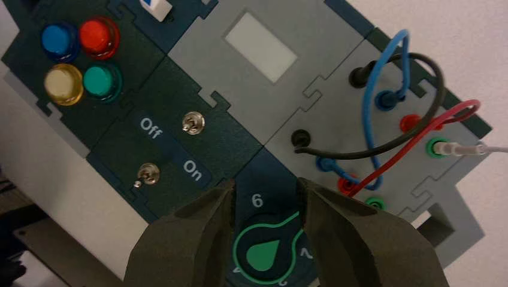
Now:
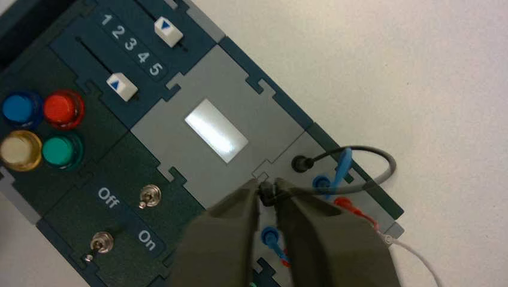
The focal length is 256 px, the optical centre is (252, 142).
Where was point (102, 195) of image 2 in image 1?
[145, 125]
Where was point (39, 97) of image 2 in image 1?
[73, 27]
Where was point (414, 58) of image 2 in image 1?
out of view
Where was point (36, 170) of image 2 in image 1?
[79, 103]
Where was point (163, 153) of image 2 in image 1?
[204, 77]
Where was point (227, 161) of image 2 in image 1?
[274, 80]
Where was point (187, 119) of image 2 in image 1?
[227, 37]
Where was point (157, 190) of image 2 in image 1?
[200, 117]
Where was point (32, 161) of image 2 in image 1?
[75, 94]
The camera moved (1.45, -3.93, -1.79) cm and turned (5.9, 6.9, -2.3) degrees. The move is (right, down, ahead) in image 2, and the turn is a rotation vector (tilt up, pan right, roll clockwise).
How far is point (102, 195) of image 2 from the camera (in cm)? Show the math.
In image 1: (145, 125)
Lens distortion: small
Corrected for the turn = (145, 125) rotated by (-5.9, -6.9, 2.3) degrees = (107, 146)
Disparity in y = 146 - 195 = -49 px
Pixels from centre = 146 - 142 = 4 px
Depth = (focal length · move down - pixels from centre · move ahead) / disparity = (256 · (-3.93) - 4 · (-1.79)) / (-49) = (-1006.08 - (-7.16)) / (-49) = -998.92 / (-49) = 20.4 cm
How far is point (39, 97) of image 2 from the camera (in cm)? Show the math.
In image 1: (73, 27)
Lens distortion: small
Corrected for the turn = (73, 27) rotated by (-5.9, -6.9, 2.3) degrees = (37, 40)
Disparity in y = 40 - 97 = -57 px
Pixels from centre = 40 - 142 = -102 px
Depth = (focal length · move down - pixels from centre · move ahead) / disparity = (256 · (-3.93) - (-102) · (-1.79)) / (-57) = (-1006.08 - 182.58) / (-57) = -1188.66 / (-57) = 20.9 cm
